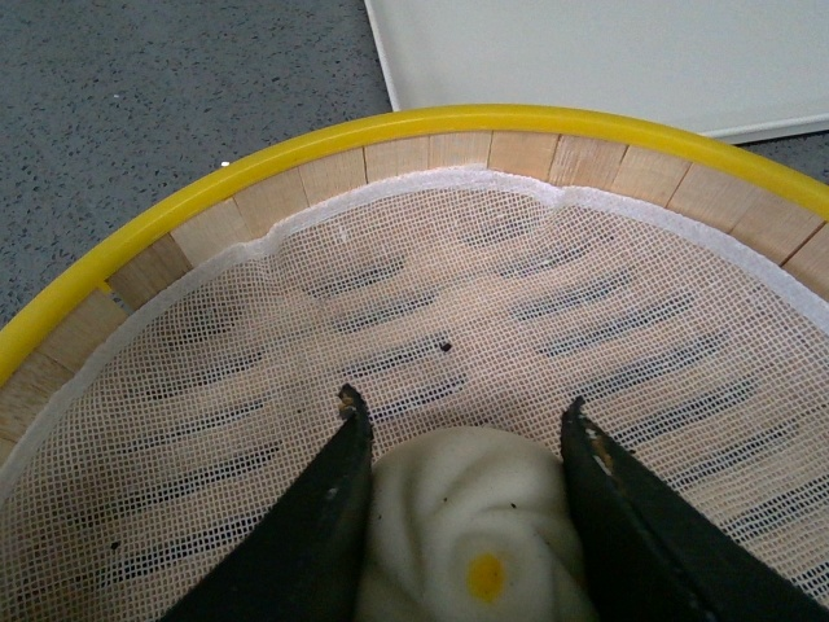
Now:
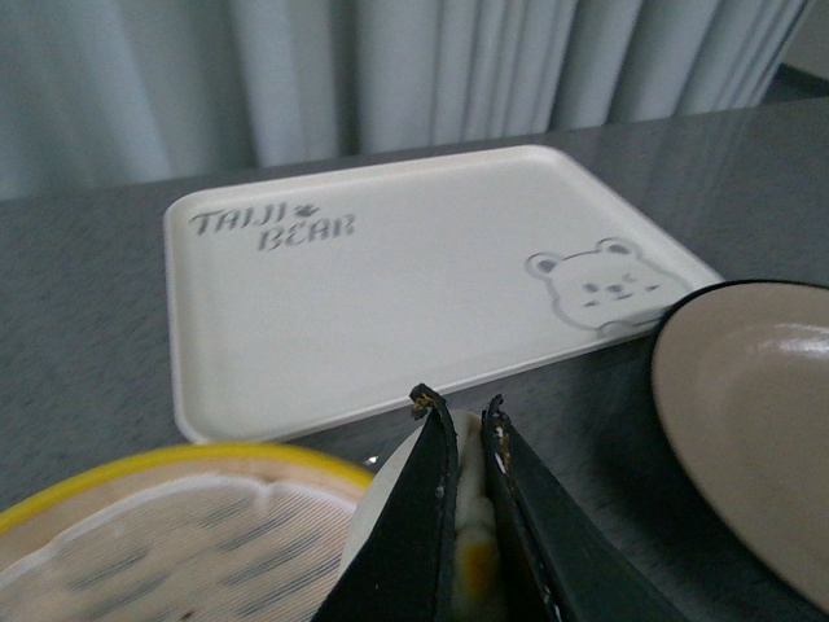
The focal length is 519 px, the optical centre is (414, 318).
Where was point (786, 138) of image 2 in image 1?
out of view
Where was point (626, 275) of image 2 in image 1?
out of view
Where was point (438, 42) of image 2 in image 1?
out of view
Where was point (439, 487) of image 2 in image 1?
on the gripper
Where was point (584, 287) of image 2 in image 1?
out of view
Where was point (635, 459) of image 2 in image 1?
out of view
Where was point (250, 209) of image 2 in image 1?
out of view
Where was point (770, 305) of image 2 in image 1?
out of view
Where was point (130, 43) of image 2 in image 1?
out of view
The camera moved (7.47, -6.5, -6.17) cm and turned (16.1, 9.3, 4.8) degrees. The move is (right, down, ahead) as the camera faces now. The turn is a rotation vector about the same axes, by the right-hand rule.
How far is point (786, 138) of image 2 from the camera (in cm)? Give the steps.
Same point in image 1: out of view, so can't triangulate
Depth by eye ≈ 62.5 cm
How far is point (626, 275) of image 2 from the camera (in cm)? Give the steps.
Same point in image 1: out of view, so can't triangulate
Depth by eye ≈ 40.2 cm
